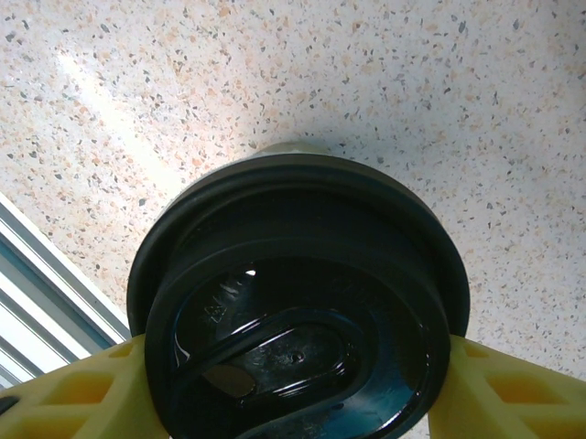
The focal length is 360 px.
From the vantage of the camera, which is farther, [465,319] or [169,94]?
[169,94]

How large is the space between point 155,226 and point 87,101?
0.474 feet

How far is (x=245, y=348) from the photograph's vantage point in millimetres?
80

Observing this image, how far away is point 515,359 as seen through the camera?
75mm

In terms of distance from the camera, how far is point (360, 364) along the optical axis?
0.266 ft

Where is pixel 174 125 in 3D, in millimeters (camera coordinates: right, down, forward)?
(-64, -52, 191)

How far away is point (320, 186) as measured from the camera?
7.6 centimetres

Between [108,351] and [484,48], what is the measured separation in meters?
0.204

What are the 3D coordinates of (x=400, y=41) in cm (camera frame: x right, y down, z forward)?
(5.3, -9.0, 17.6)

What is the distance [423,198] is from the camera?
205mm

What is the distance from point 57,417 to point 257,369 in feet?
0.132

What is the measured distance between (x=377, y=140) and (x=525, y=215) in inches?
3.94

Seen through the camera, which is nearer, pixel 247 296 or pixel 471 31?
pixel 247 296

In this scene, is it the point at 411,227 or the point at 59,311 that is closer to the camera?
the point at 411,227

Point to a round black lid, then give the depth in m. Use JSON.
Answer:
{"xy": [302, 303], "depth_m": 0.076}

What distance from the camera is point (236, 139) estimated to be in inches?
7.61

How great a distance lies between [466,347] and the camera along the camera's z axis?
0.082 meters

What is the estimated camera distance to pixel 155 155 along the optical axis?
0.196 metres
